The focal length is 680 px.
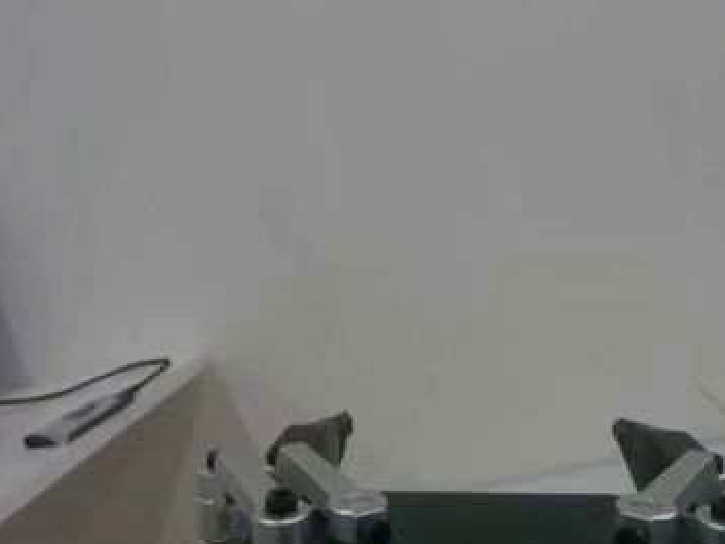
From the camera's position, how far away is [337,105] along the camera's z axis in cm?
67.9

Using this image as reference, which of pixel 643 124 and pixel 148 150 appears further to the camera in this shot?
pixel 148 150

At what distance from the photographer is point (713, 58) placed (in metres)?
0.606

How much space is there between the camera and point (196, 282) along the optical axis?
2.396 ft

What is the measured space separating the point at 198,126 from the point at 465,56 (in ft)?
0.907

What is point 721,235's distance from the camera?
2.045 ft

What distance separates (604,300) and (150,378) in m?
0.433

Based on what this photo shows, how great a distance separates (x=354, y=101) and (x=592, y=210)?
258 millimetres

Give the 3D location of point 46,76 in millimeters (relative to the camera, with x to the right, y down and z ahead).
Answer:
(-317, -198, 735)

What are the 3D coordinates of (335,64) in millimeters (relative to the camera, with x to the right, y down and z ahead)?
(-24, -203, 674)

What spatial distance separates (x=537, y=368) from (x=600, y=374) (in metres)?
0.065

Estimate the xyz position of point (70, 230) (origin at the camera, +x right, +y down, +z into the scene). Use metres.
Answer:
(-0.299, -0.043, 0.751)

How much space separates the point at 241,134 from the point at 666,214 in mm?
430

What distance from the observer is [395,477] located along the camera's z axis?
71.3 cm

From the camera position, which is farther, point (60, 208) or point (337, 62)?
point (60, 208)

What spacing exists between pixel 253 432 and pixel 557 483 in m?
0.321

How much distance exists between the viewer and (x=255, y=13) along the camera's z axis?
68.4 cm

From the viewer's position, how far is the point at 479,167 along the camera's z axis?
0.659 metres

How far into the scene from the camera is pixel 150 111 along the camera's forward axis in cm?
71.8

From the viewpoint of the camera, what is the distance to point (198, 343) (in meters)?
0.739
